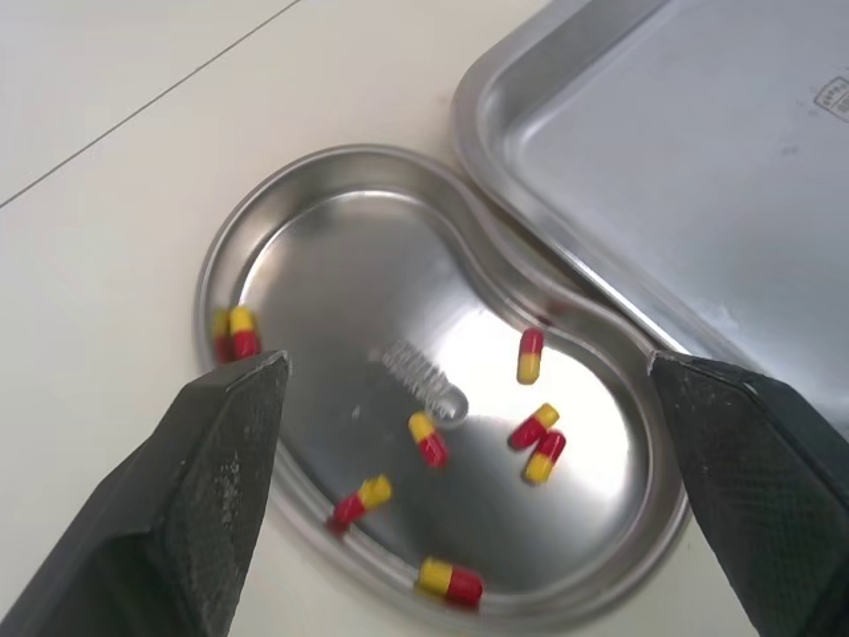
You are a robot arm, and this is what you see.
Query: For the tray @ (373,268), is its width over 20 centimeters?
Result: nope
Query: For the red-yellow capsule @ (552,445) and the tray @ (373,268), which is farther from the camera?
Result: the tray
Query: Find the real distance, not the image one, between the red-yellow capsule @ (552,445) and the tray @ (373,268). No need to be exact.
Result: roughly 10 centimeters
